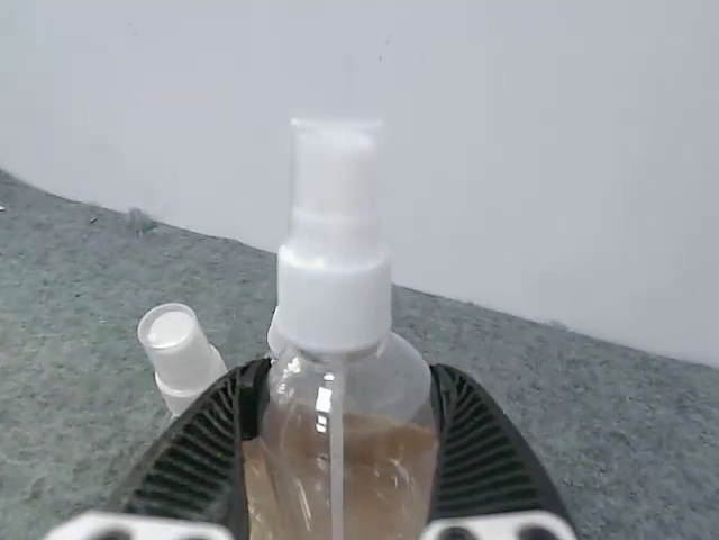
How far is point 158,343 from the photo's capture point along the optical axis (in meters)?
0.15

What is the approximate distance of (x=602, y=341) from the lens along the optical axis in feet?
1.22

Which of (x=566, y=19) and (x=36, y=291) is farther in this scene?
(x=36, y=291)

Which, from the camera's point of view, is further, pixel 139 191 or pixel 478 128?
pixel 139 191

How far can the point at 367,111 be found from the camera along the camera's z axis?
0.37 meters

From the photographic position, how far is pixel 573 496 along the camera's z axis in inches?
10.72

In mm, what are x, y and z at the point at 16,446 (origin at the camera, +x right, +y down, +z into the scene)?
(-209, 103, 298)

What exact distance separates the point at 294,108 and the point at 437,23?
12.6 cm

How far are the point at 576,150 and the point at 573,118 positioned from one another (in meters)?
0.02

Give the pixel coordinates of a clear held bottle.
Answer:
(338,461)

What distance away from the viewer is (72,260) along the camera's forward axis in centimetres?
45.3

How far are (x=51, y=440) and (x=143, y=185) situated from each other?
0.26 metres

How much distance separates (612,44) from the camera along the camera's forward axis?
293 mm

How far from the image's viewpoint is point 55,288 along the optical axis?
42.2 centimetres

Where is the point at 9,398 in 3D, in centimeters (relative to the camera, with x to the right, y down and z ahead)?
(-23.3, 8.2, 32.6)

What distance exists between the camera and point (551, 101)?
32.0 centimetres

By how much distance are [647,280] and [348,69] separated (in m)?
0.25

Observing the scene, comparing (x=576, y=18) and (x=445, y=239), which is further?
(x=445, y=239)
